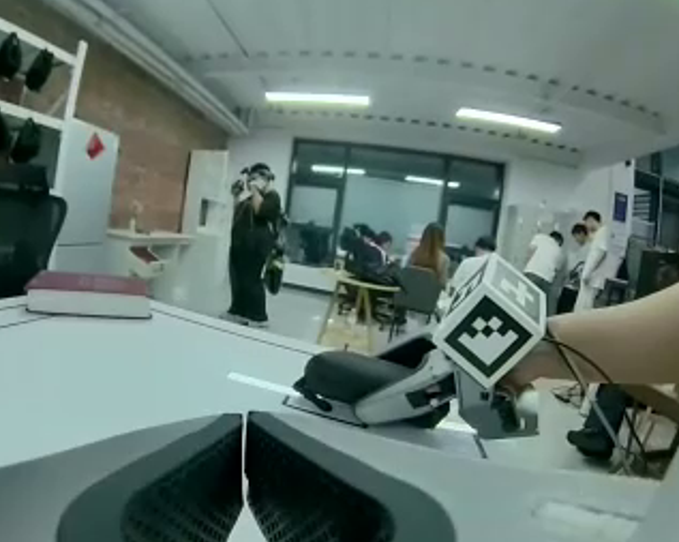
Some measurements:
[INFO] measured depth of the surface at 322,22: 2.5 m
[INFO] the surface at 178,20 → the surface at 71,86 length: 1.7 m
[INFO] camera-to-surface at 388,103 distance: 4.1 m
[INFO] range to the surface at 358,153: 4.6 m
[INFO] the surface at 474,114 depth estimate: 3.4 m
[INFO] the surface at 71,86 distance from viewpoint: 1.3 m
